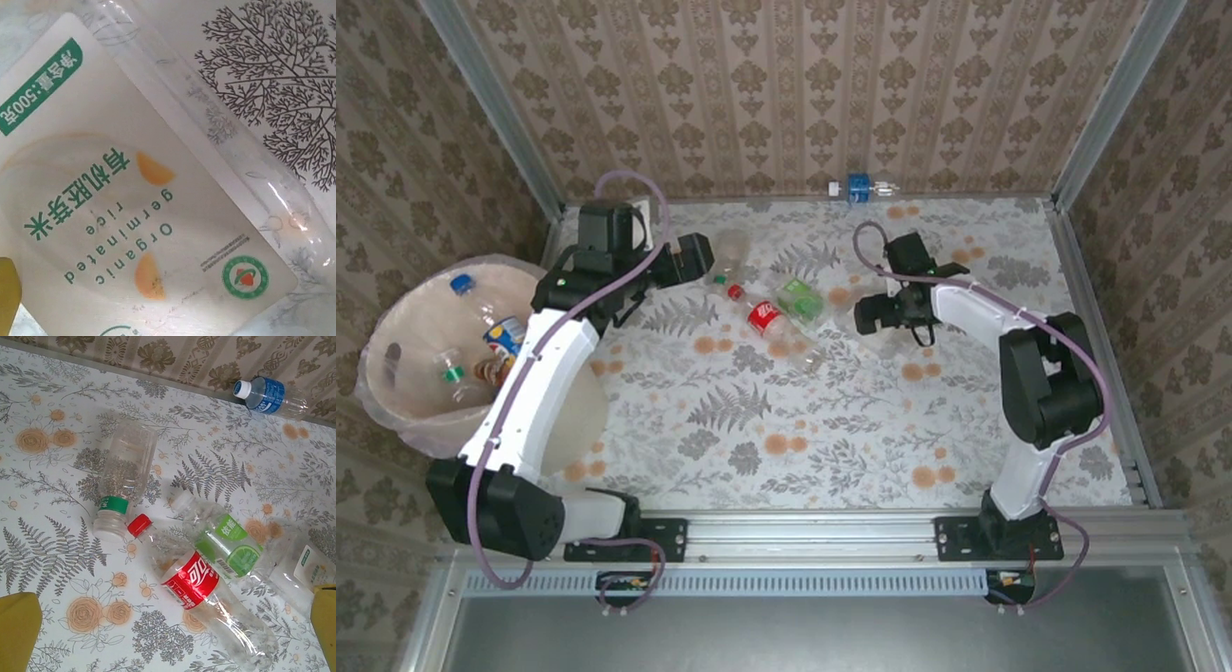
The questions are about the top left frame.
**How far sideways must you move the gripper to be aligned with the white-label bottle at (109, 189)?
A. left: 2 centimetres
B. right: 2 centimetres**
A

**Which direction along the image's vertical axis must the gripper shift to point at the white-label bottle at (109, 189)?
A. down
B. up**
B

